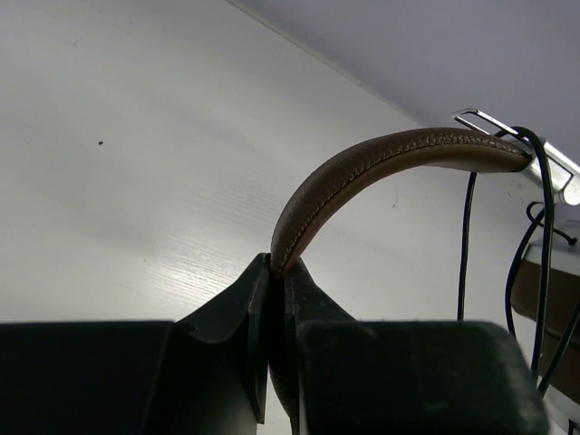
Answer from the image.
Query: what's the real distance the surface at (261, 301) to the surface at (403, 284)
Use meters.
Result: 0.436 m
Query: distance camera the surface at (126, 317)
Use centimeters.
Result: 31.0 cm
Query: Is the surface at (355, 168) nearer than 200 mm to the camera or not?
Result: yep
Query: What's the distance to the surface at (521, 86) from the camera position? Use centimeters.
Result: 55.4 cm
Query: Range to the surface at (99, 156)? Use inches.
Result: 13.4 in
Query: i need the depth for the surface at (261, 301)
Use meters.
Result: 0.095 m
